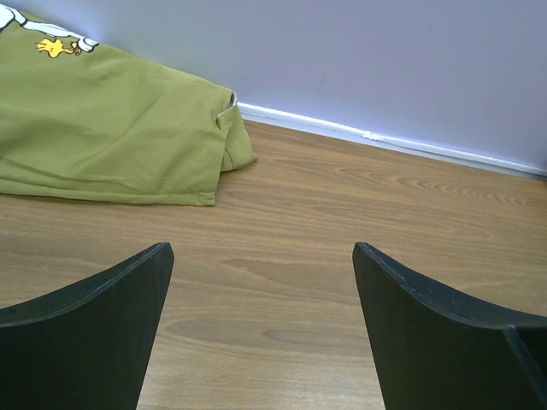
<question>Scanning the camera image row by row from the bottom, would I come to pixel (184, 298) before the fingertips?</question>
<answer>Yes.</answer>
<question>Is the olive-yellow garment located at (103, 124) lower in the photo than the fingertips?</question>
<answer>No.</answer>
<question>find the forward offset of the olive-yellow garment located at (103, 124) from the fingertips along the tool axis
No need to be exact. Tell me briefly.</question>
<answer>About 0.23 metres.</answer>
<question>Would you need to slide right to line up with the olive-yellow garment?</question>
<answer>No</answer>
